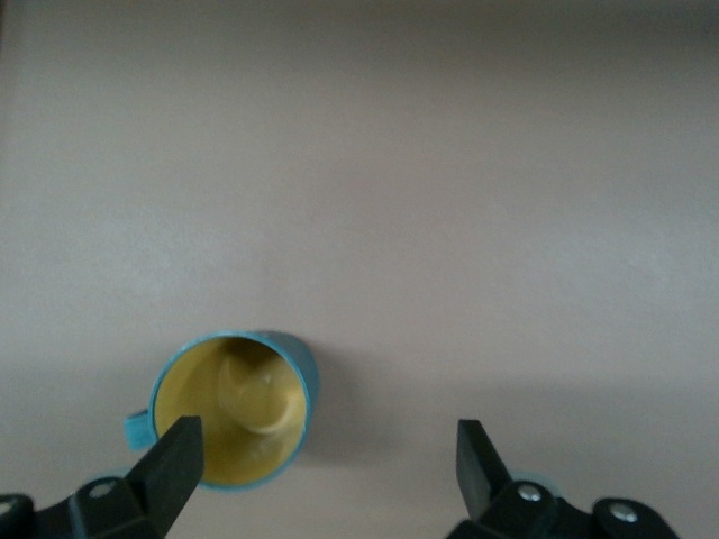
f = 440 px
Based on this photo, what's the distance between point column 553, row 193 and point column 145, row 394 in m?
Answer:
0.34 m.
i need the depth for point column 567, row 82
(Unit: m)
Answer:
0.34 m.
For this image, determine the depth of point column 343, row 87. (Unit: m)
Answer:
0.34 m.
